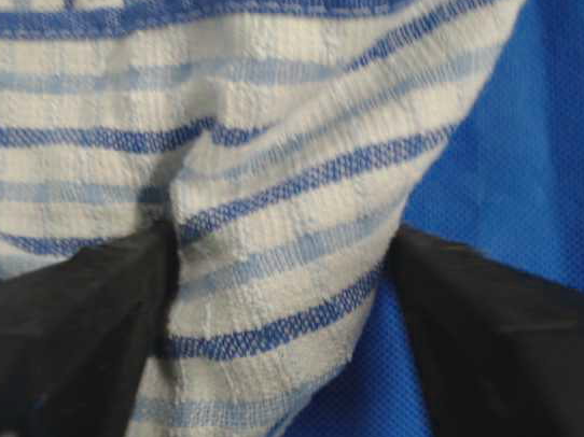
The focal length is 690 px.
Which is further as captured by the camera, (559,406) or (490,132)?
(490,132)

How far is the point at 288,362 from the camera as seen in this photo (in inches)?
5.64

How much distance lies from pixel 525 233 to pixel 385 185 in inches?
2.28

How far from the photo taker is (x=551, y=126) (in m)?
0.179

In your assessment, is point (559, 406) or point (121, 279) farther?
point (121, 279)

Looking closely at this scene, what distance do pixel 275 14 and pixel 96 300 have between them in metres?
0.070

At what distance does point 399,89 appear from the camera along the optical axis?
0.453 ft

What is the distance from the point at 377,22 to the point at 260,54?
0.026 meters

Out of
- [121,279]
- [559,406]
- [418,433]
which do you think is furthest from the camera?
[418,433]

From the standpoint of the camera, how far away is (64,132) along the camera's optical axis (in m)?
0.155

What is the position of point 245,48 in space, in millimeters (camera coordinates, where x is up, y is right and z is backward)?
(35, -10, -143)

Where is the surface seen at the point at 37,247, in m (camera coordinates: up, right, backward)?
(-0.006, -0.057, -0.151)

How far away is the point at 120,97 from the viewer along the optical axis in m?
0.154

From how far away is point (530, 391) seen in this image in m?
0.089

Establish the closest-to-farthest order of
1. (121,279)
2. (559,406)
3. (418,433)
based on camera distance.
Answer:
1. (559,406)
2. (121,279)
3. (418,433)

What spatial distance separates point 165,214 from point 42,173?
30 mm

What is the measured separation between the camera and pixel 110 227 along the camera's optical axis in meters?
0.151

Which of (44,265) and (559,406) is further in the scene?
(44,265)

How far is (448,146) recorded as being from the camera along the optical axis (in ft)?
0.586

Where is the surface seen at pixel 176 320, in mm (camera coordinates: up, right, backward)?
(-21, -24, -144)

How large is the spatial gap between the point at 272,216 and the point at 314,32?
4.1cm

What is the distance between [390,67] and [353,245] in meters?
0.038

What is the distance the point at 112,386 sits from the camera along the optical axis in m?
0.129
